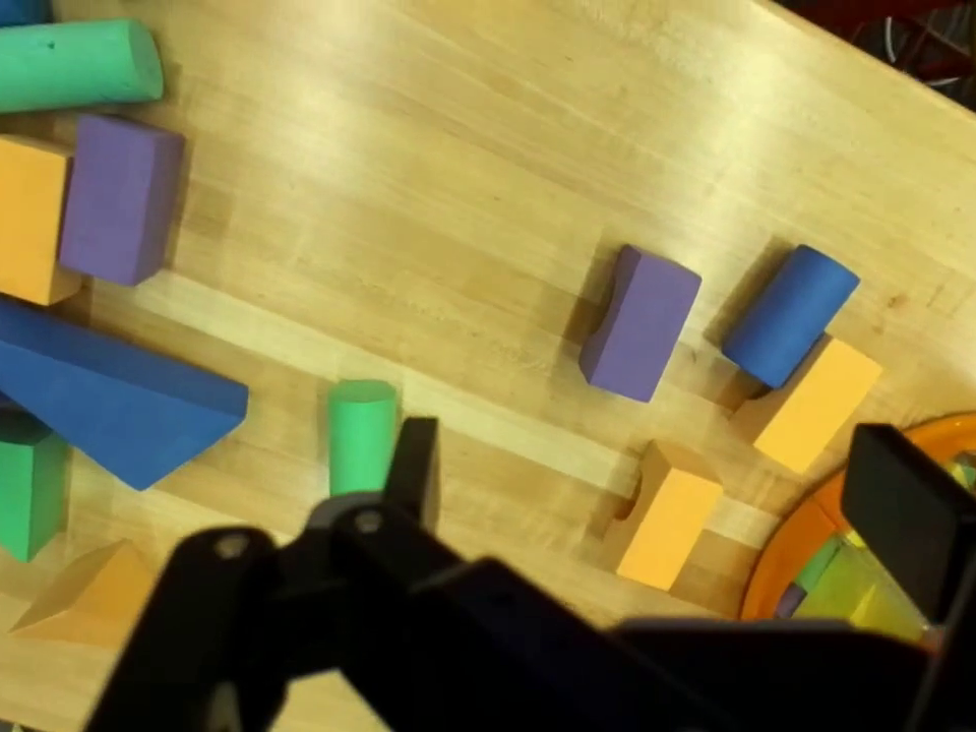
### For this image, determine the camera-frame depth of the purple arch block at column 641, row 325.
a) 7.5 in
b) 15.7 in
b

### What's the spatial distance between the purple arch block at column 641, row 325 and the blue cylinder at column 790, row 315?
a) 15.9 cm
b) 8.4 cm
b

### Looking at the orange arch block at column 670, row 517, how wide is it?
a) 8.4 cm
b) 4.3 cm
b

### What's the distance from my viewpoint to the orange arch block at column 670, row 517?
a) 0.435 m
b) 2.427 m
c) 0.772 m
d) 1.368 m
a

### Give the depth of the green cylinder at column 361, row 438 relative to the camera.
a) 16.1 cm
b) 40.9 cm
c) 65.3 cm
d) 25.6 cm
b

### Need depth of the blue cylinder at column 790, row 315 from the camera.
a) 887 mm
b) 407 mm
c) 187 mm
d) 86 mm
b

